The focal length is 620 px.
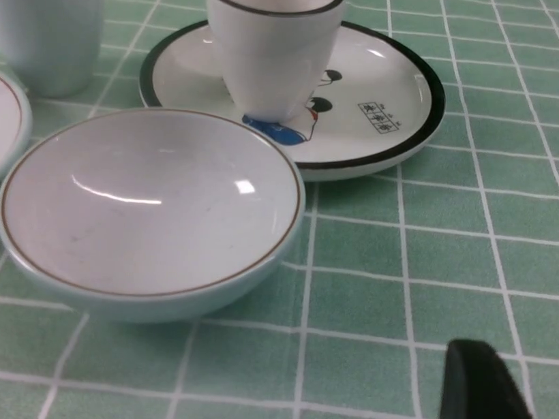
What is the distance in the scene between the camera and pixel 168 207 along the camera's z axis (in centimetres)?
32.2

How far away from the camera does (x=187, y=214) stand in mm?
319

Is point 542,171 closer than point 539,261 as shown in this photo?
No

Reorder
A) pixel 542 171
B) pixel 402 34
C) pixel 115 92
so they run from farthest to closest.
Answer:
1. pixel 402 34
2. pixel 115 92
3. pixel 542 171

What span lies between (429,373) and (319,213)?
10.8cm

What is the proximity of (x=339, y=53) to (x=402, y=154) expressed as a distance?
0.434 feet

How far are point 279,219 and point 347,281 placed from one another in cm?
4.9

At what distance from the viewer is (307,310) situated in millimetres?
282

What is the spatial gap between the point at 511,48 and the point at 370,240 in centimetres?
26.1

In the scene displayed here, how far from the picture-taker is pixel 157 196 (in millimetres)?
322

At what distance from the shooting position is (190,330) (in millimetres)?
270

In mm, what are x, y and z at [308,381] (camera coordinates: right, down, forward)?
(12, 71, 254)

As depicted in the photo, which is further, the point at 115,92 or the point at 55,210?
the point at 115,92

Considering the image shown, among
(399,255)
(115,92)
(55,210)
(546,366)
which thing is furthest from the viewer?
(115,92)

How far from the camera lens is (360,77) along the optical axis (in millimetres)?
425

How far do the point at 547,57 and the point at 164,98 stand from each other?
304 mm

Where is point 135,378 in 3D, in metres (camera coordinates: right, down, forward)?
(-0.058, 0.068, 0.252)

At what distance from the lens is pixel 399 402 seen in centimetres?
24.8

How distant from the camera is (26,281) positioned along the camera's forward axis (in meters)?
0.287

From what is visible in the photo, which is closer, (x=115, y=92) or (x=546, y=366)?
(x=546, y=366)

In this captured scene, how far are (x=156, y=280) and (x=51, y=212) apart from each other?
5.6 cm

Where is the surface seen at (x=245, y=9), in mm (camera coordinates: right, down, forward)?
(-17, -102, 322)

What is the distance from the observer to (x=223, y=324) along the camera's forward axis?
274mm
